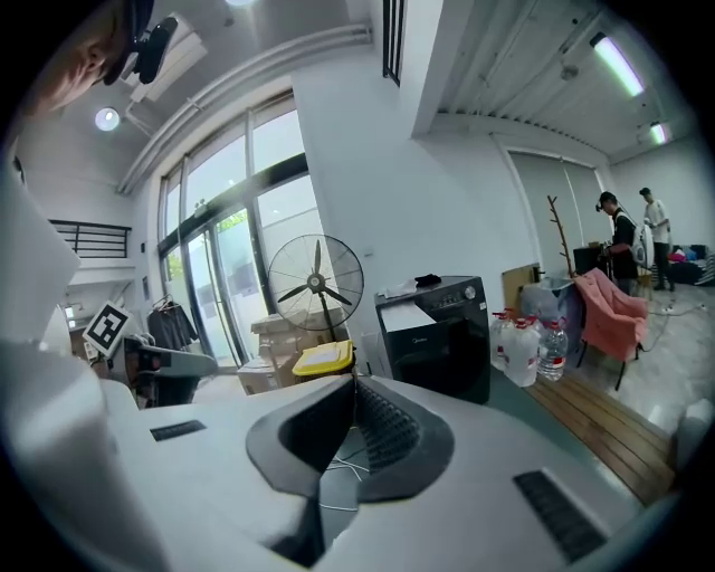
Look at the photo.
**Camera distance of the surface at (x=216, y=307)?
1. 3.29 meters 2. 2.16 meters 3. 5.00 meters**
2.

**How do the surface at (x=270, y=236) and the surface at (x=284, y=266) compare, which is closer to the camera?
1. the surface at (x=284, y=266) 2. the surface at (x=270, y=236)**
1.

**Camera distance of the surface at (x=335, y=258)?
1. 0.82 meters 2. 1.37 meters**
2.

